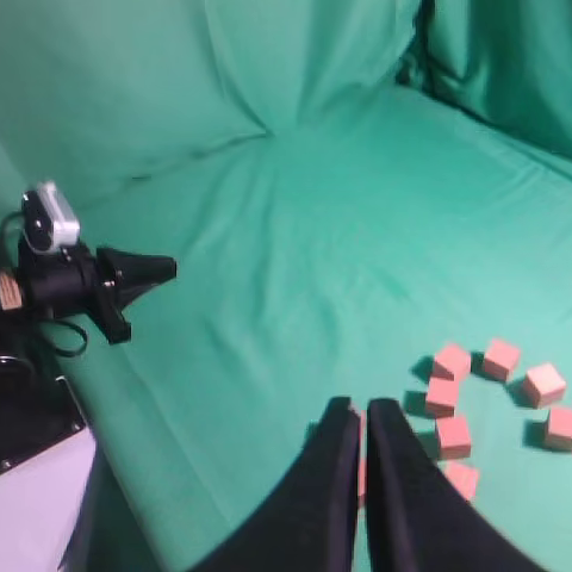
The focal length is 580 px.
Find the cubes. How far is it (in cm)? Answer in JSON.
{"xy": [453, 435], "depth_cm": 56.3}
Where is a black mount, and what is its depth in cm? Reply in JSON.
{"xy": [69, 281], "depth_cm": 53.2}
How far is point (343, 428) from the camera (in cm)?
10.0
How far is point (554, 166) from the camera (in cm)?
93.3
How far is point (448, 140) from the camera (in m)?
1.009
